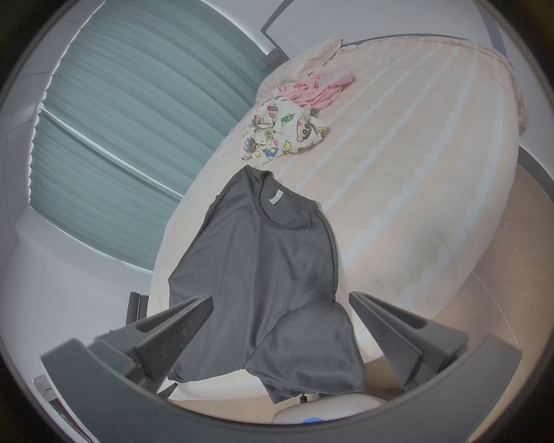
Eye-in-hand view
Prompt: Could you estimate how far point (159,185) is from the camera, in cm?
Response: Close to 139.8 cm.

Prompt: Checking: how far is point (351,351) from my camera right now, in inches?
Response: Looks like 4.4 in.

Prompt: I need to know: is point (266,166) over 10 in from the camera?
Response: yep

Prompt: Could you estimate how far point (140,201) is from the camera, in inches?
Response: Estimated at 54.4 in.

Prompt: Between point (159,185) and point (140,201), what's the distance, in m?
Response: Straight line: 0.342 m.

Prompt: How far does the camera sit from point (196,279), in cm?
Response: It's 38.0 cm away.

